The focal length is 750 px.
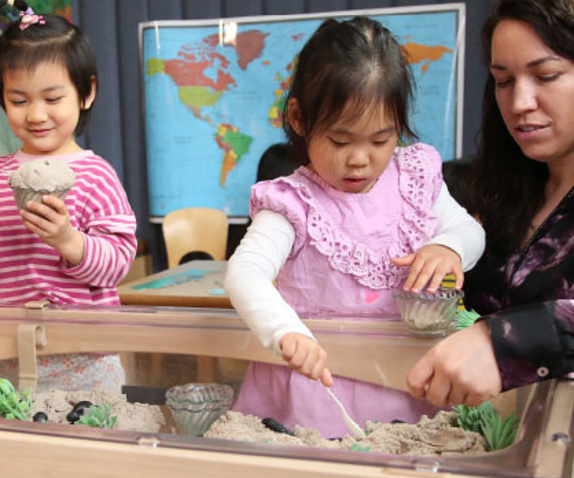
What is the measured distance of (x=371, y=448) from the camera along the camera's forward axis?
86cm

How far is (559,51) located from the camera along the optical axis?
41.3 inches

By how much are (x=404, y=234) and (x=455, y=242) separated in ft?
0.36

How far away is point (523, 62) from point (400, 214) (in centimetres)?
37

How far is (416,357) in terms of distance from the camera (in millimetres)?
1015

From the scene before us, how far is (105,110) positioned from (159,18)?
584 millimetres

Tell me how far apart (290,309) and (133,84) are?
328 cm

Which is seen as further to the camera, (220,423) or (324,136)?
(324,136)

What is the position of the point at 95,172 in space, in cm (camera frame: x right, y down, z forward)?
(-41, -14, 160)

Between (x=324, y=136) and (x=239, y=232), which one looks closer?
(x=324, y=136)

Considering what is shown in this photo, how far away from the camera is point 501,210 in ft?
4.18

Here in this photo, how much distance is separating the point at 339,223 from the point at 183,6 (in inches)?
119

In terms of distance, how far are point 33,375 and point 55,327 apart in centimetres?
8

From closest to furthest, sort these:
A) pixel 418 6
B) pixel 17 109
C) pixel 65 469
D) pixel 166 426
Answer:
pixel 65 469 → pixel 166 426 → pixel 17 109 → pixel 418 6

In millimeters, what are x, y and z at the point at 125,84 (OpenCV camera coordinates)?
(-889, -852, 4108)

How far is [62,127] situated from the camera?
1.55 m

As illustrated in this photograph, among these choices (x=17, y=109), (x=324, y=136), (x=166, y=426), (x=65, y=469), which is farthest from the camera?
(x=17, y=109)

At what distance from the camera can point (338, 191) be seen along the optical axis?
4.31 feet

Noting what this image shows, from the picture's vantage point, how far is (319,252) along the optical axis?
128 centimetres

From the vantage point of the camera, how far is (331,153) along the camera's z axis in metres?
1.20

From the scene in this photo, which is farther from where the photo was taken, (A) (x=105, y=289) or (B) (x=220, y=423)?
(A) (x=105, y=289)

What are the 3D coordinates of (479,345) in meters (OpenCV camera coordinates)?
(0.21, 0.12, 0.81)

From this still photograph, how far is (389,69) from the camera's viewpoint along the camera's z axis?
3.86ft
